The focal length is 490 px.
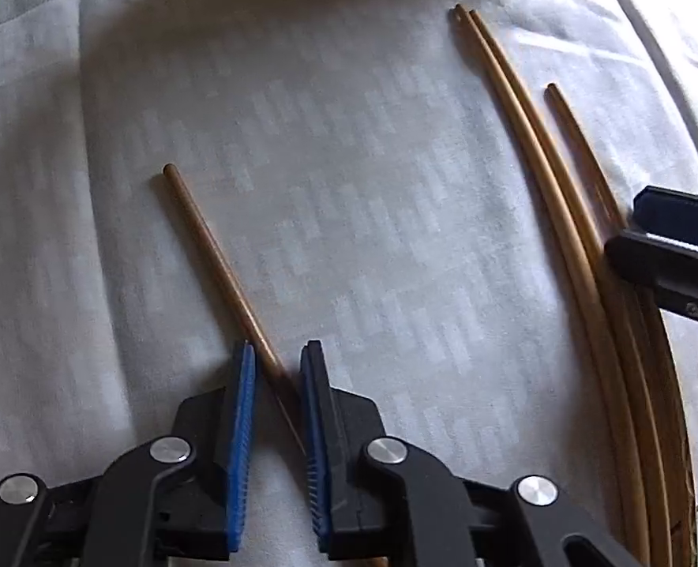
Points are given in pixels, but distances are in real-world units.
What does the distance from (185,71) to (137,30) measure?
28 mm

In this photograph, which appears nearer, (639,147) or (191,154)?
(191,154)

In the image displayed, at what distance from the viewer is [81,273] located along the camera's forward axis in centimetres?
12.6

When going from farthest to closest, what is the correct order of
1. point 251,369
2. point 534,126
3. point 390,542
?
1. point 534,126
2. point 251,369
3. point 390,542

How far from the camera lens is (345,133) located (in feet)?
0.48

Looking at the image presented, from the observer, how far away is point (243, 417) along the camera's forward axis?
3.72 inches

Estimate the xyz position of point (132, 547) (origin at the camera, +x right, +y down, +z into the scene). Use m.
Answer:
(-0.029, 0.038, 0.056)

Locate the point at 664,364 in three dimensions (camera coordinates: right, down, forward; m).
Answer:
(0.115, 0.031, 0.147)

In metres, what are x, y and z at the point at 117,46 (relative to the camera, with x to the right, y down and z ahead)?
(-0.079, -0.082, 0.141)

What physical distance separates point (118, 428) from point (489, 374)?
0.351ft

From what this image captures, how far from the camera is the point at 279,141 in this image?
0.14m

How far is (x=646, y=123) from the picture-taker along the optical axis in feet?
0.56

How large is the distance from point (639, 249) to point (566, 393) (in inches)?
1.98

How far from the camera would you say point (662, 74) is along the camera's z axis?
0.585 ft

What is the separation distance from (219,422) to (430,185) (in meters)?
0.10

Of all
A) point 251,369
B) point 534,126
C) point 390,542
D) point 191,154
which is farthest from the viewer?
point 534,126

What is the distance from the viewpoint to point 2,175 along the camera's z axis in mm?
126

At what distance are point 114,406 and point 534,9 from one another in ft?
0.70

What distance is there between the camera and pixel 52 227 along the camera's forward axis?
0.415ft

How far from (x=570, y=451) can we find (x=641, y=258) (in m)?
0.06

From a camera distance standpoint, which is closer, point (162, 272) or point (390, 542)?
point (390, 542)

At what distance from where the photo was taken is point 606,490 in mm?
138
